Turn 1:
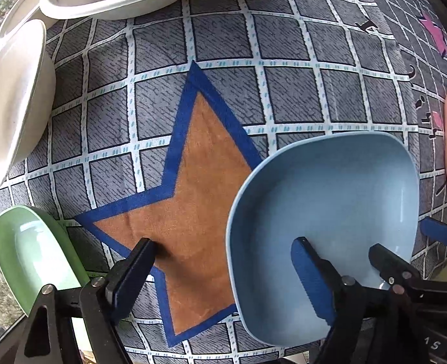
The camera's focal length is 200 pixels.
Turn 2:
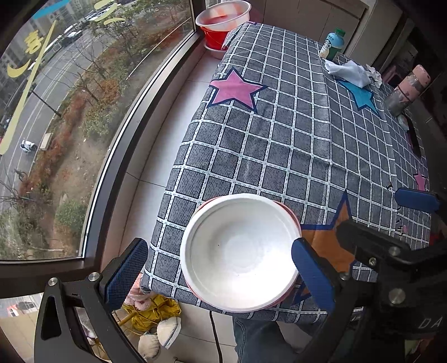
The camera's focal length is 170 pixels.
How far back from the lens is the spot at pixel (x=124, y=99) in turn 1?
Close to 11.1 cm.

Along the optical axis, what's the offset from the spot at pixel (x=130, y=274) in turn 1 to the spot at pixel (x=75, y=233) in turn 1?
About 4.3 cm further away.

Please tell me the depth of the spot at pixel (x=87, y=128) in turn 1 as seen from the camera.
Approximately 11.3 cm.

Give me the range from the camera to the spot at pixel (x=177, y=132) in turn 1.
It's about 11.4 cm away.

